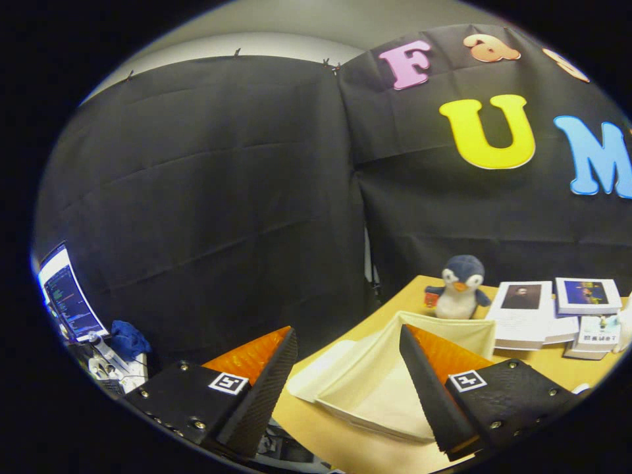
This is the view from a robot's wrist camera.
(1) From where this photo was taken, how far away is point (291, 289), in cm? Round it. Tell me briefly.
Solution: The distance between the lens and point (291, 289) is 94 centimeters.
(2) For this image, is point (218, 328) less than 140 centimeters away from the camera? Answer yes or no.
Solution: yes
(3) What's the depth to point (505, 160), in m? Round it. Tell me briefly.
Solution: Looking through the camera, point (505, 160) is about 0.49 meters away.
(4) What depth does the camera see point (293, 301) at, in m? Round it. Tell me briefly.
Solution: The range from the camera to point (293, 301) is 0.94 meters.
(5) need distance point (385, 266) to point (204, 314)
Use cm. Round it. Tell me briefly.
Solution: Measured point to point, point (385, 266) and point (204, 314) are 93 centimeters apart.
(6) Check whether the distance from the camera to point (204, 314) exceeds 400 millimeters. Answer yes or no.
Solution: yes
